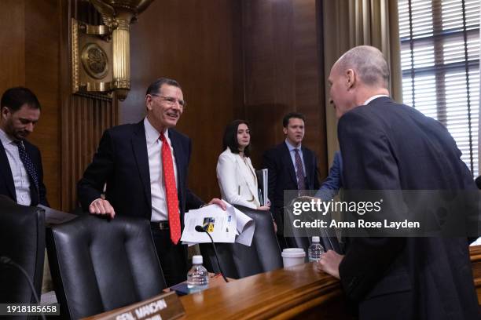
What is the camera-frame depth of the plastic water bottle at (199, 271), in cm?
162.5
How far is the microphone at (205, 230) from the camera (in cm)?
187.0
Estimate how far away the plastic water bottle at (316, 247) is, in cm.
207.6
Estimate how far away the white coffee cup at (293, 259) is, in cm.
178.3
